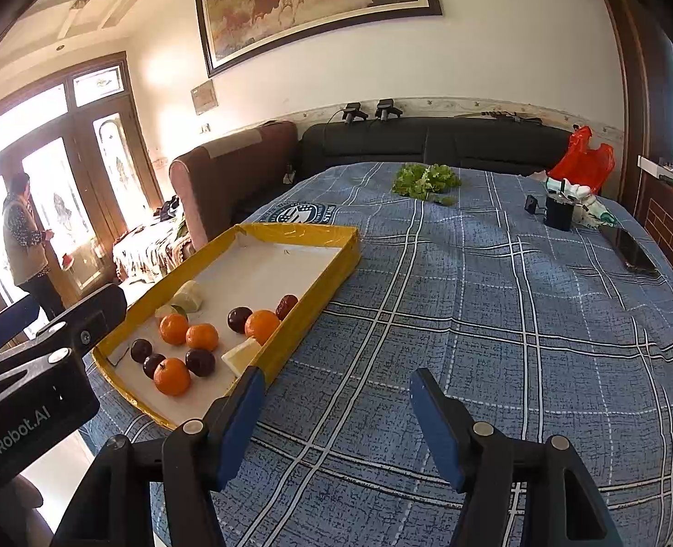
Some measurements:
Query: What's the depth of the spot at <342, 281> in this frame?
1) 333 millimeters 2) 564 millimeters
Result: 1)
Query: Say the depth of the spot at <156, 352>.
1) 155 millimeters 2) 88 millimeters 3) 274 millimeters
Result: 3)
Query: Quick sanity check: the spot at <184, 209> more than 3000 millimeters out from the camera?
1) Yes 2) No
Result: 2)
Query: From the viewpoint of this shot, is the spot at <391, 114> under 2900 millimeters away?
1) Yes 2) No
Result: 1)
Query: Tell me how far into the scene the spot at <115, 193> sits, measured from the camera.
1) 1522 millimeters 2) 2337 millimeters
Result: 2)
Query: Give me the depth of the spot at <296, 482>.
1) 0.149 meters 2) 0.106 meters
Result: 1)
